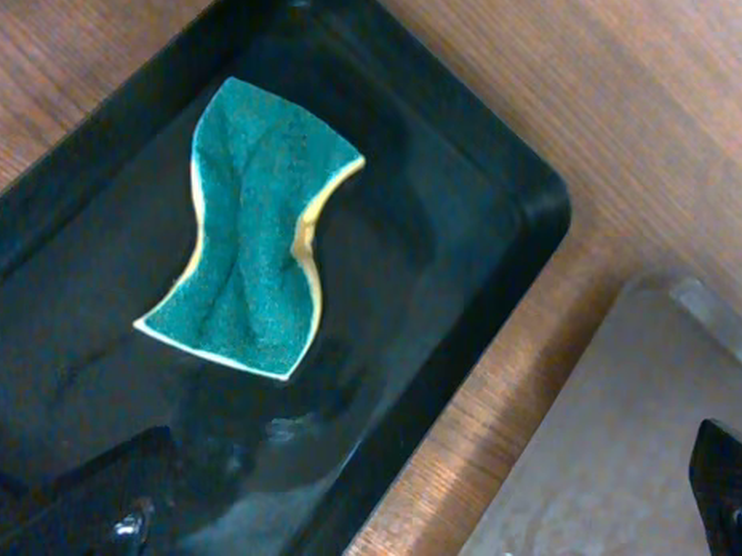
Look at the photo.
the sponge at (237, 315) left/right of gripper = left
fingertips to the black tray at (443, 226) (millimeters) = 196
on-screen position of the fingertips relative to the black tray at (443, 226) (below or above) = below
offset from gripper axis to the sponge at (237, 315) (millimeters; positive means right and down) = (-84, 40)
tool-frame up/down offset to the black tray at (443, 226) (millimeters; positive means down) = 31
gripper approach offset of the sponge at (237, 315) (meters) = 0.11
